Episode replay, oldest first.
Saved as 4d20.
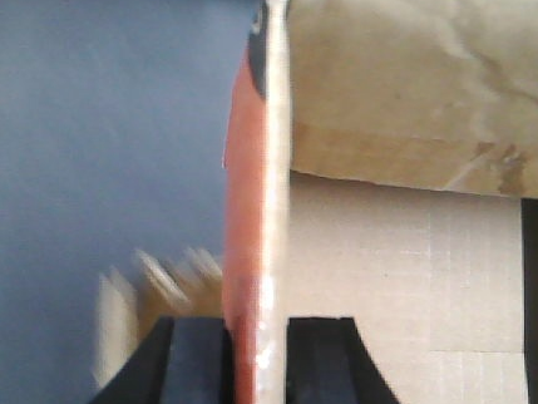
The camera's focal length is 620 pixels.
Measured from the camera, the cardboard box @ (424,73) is 15cm away.
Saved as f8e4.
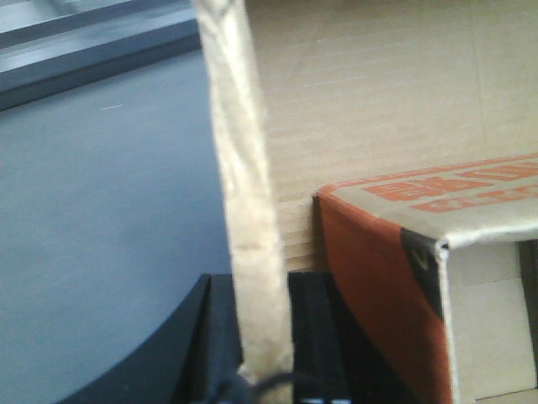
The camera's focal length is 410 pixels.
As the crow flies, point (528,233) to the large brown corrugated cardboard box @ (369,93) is 16cm.
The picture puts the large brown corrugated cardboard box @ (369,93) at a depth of 25cm.
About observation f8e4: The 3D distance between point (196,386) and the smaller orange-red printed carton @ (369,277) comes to 8cm.
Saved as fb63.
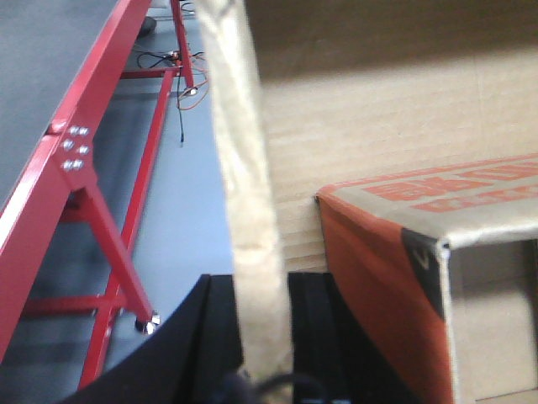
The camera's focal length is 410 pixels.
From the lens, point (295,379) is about 7cm away.
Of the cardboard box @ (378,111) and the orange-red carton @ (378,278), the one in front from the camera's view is the orange-red carton.
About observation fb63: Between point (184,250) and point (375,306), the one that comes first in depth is point (375,306).
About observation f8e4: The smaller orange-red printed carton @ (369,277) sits 14cm from the camera.
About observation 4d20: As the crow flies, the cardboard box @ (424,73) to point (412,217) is 9cm.
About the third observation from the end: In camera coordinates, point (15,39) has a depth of 68cm.
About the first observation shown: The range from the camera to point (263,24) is 12cm.
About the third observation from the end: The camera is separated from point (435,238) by 23cm.
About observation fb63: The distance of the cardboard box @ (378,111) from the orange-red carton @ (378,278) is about 12cm.
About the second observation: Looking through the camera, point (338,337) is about 8cm away.
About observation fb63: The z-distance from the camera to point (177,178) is 123cm.
